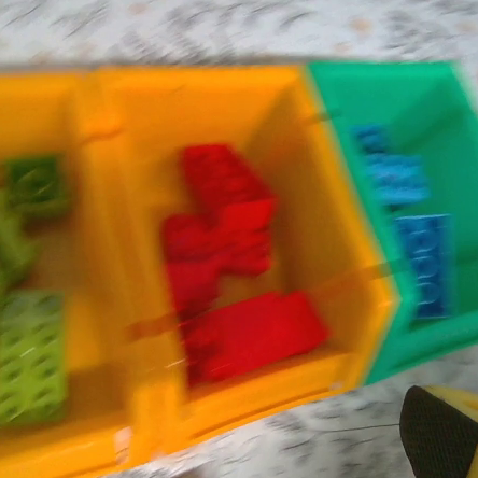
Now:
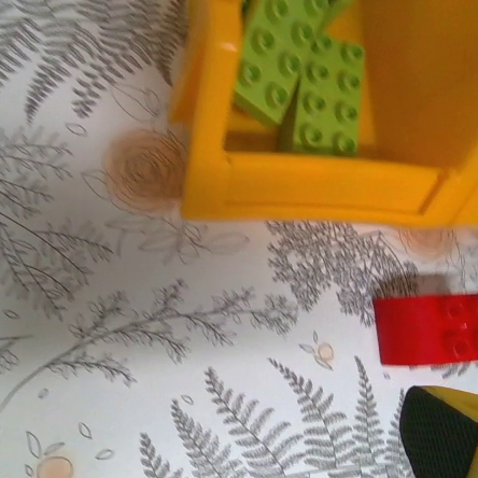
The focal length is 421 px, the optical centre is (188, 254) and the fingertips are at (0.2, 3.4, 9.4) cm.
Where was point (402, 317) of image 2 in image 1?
out of view
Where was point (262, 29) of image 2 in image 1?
out of view
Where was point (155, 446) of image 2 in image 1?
out of view
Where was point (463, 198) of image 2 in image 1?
[153, 440]
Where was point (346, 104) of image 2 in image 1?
[41, 364]
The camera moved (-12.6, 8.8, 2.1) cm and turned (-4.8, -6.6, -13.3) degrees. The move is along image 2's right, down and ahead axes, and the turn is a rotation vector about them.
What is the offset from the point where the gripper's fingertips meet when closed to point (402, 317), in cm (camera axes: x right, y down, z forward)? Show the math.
In image 1: out of view, so can't triangulate
Depth ≈ 19.1 cm
Right of the camera = (x − centre x) × depth / focal length = (402 − 188) × 19.1 / 421 = 9.7 cm
Down from the camera = (y − centre y) × depth / focal length = (317 − 254) × 19.1 / 421 = 2.9 cm
From the fingertips = (right, down, depth) − fingertips = (9.7, 2.9, 19.1) − (0.2, 3.4, 9.4) = (9.5, -0.5, 9.7) cm
Is that point where the fingertips would close? no
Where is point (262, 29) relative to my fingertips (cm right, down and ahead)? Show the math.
In image 1: out of view, so can't triangulate
Depth ≈ 16.9 cm
Right of the camera = (x − centre x) × depth / focal length = (262 − 188) × 16.9 / 421 = 3.0 cm
Down from the camera = (y − centre y) × depth / focal length = (29 − 254) × 16.9 / 421 = -9.0 cm
From the fingertips = (right, down, depth) − fingertips = (3.0, -9.0, 16.9) − (0.2, 3.4, 9.4) = (2.8, -12.4, 7.5) cm
Is that point where the fingertips would close? no
